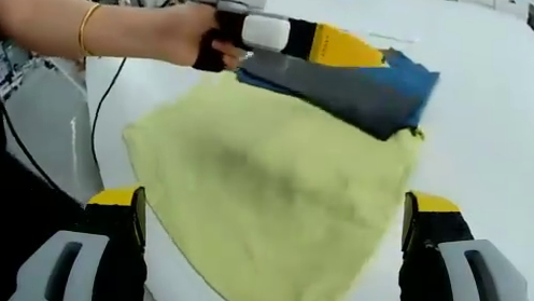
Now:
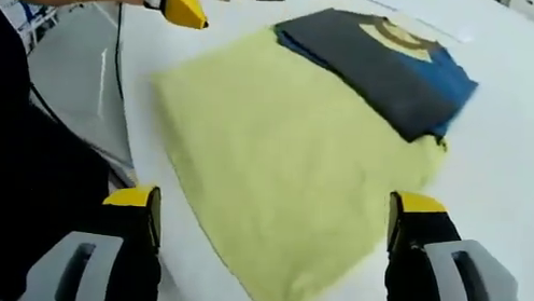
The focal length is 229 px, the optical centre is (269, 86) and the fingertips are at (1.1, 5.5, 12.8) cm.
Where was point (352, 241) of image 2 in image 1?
[351, 245]
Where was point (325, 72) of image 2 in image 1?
[287, 98]
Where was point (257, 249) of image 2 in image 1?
[253, 275]
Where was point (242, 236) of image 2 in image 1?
[234, 265]
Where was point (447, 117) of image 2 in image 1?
[414, 109]
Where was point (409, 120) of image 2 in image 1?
[378, 121]
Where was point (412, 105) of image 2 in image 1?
[378, 107]
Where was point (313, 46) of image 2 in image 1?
[273, 77]
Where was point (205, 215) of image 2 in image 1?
[192, 252]
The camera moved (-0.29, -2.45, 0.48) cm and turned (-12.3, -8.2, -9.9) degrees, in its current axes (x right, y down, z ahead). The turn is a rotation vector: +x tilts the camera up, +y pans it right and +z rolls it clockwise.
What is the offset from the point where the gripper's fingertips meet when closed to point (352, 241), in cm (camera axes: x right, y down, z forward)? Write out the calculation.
Same point in image 1: (351, 245)
Lens distortion: significant, but it mostly cancels in the depth
Without the rotation = (351, 245) rotated by (12.3, 8.2, 9.9) degrees = (354, 200)
Disparity in y = 200 − 241 = -41 px
Pixels from centre = 200 − 86 = 114 px
Depth = (focal length × move down − pixels from centre × move ahead) ÷ disparity = (229 × (-2.45) − 114 × 0.48) ÷ (-41) = (-561.05 − 54.72) ÷ (-41) = -615.77 ÷ (-41) = 15.0 cm
Right of the camera ≈ 6.9 cm
Down from the camera ≈ 12.9 cm
Offset = (right, down, depth) − fingertips = (6.9, 12.9, 15.0) − (1.1, 5.5, 12.8) = (5.8, 7.4, 2.2) cm
Between the fingers? no
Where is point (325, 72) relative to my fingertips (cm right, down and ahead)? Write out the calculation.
Same point in image 1: (287, 98)
Lens distortion: small
Without the rotation = (287, 98) rotated by (12.3, 8.2, 9.9) degrees = (323, 54)
Disparity in y = 54 − 72 = -18 px
Pixels from centre = 54 − 86 = -32 px
Depth = (focal length × move down − pixels from centre × move ahead) ÷ disparity = (229 × (-2.45) − (-32) × 0.48) ÷ (-18) = (-561.05 − (-15.36)) ÷ (-18) = -545.69 ÷ (-18) = 30.3 cm
Right of the camera ≈ 7.6 cm
Down from the camera ≈ -1.9 cm
Offset = (right, down, depth) − fingertips = (7.6, -1.9, 30.3) − (1.1, 5.5, 12.8) = (6.5, -7.4, 17.5) cm
Between the fingers? no
